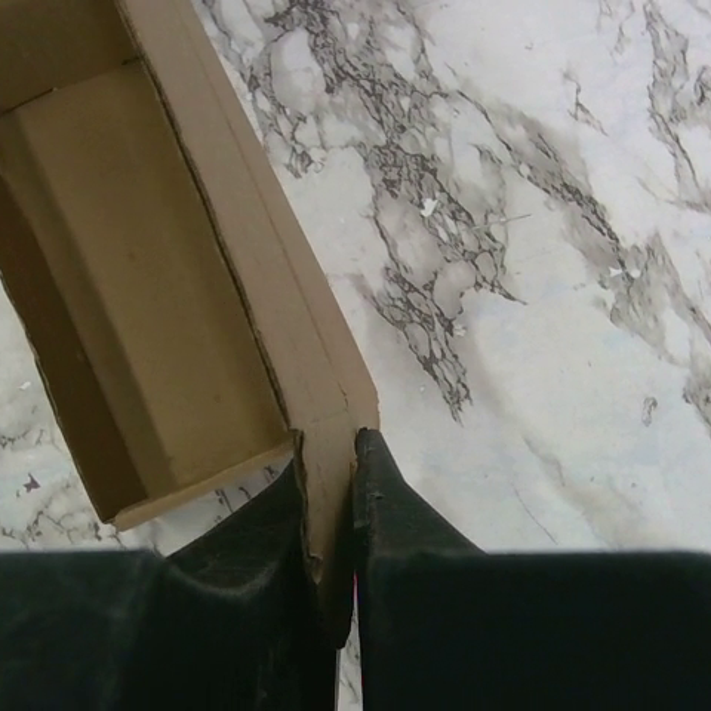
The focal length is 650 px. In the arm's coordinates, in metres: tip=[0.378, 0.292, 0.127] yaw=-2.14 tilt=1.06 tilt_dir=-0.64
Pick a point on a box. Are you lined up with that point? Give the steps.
Box: pixel (206, 378)
Spot straight below the gripper: (330, 457)
Error right in the image: about -0.050 m
Error up in the image: about 0.031 m
Image right, in the arm's axes = (cos(yaw), sin(yaw)) = (cos(-2.14), sin(-2.14)) = (-0.539, -0.842)
Image up, in the arm's axes = (-sin(yaw), cos(yaw)) = (0.842, -0.539)
Move = error right * image right + error up * image up = -0.050 * (-0.539, -0.842) + 0.031 * (0.842, -0.539) = (0.053, 0.025) m
New position = tip + move = (0.378, 0.292) + (0.053, 0.025) = (0.431, 0.317) m
Distance to move = sqrt(0.053^2 + 0.025^2) = 0.059 m
Lined up (within 0.02 m)? 0.059 >= 0.02, so no
